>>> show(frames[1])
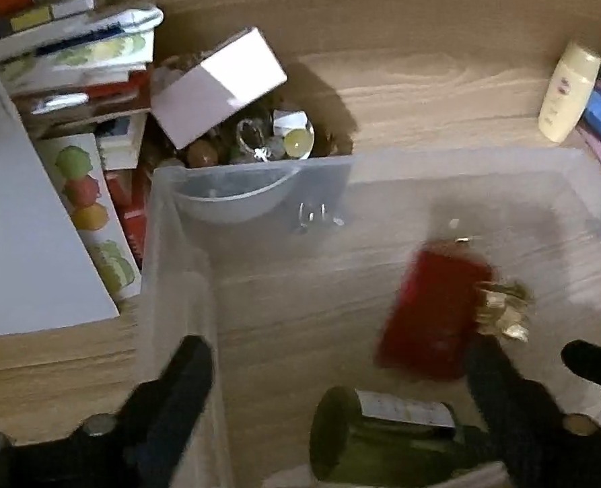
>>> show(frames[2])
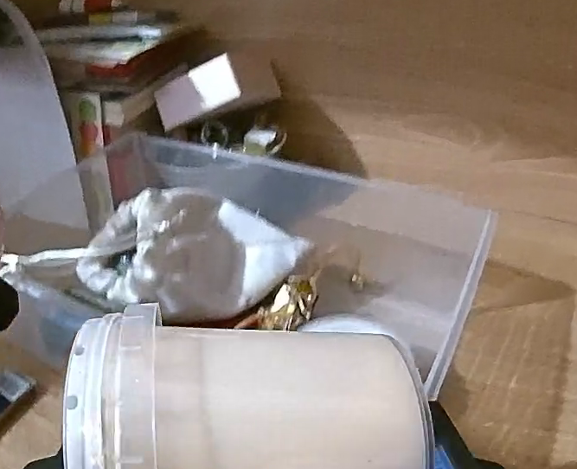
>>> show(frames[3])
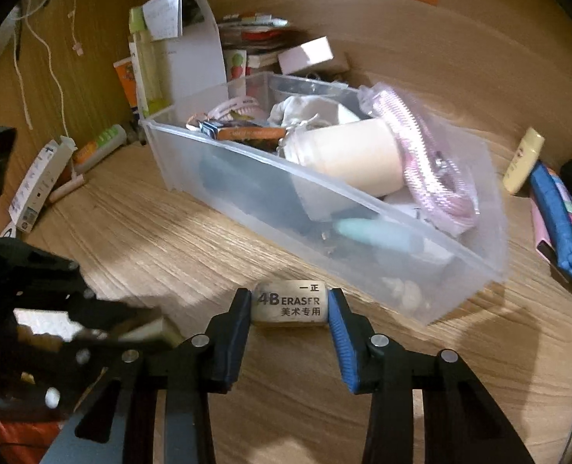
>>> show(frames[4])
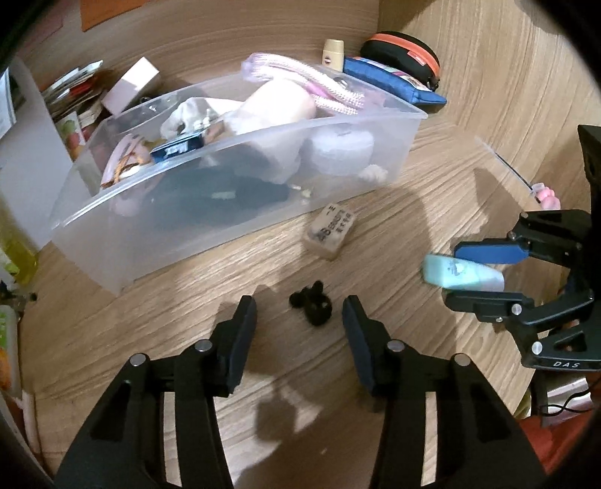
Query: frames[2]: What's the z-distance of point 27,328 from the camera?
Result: 0.269 m
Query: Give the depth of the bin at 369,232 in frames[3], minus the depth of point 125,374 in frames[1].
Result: -0.101 m
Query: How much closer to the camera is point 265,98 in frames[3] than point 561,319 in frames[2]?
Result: 0.047 m
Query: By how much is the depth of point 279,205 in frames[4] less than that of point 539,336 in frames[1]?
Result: 0.068 m
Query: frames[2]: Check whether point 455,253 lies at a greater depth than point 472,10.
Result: No
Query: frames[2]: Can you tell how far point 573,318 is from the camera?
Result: 0.309 m
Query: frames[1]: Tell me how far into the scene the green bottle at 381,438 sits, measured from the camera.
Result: 0.138 m
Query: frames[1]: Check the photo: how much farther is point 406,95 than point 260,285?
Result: 0.084 m
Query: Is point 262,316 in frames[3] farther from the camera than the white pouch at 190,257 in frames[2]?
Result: No
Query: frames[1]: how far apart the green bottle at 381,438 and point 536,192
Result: 0.198 m
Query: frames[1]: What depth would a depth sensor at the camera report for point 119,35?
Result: 0.161 m
